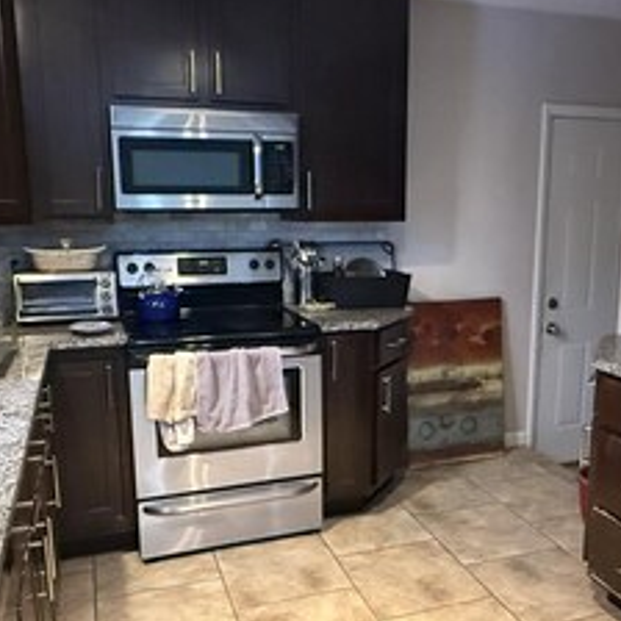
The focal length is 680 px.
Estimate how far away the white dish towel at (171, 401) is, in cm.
263.7
